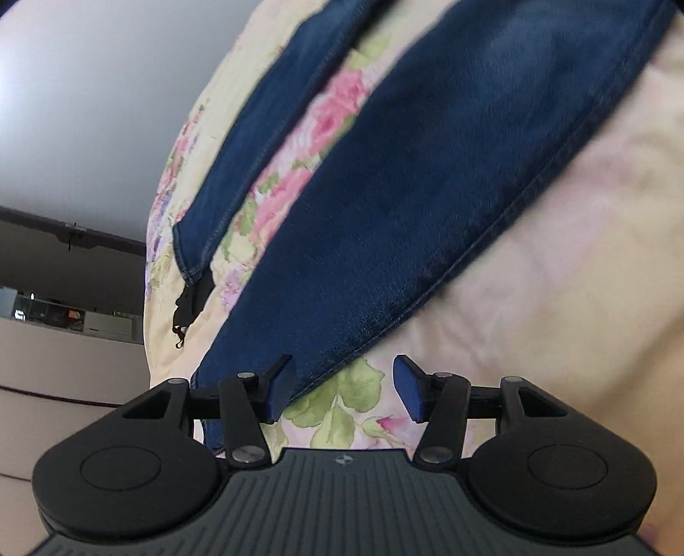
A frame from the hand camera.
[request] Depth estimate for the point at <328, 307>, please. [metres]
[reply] 0.189 m.
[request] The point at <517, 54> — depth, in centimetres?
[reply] 11.7 cm.
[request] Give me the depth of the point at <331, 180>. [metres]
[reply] 0.198 m.
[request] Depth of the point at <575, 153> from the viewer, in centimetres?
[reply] 11.0 cm.
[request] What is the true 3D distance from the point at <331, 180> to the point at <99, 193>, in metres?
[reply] 2.390 m.
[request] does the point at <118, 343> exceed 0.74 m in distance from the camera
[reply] Yep.
